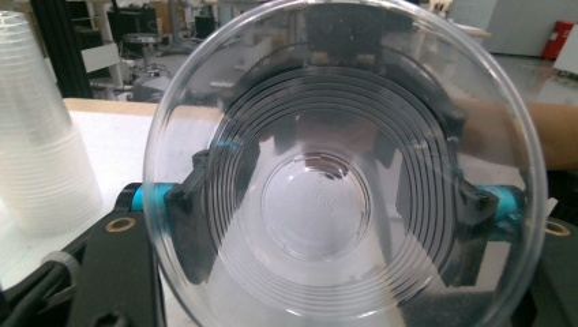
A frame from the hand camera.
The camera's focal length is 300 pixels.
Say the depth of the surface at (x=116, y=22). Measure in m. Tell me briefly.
The surface at (x=116, y=22) sits about 3.54 m away.

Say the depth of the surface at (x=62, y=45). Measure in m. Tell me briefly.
The surface at (x=62, y=45) sits about 1.17 m away.

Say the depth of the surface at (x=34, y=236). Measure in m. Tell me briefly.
The surface at (x=34, y=236) sits about 0.27 m away.

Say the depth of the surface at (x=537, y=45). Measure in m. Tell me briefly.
The surface at (x=537, y=45) sits about 3.80 m away.

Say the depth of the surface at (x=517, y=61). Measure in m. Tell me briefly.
The surface at (x=517, y=61) sits about 3.88 m away.

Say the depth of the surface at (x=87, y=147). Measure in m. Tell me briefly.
The surface at (x=87, y=147) sits about 0.43 m away.

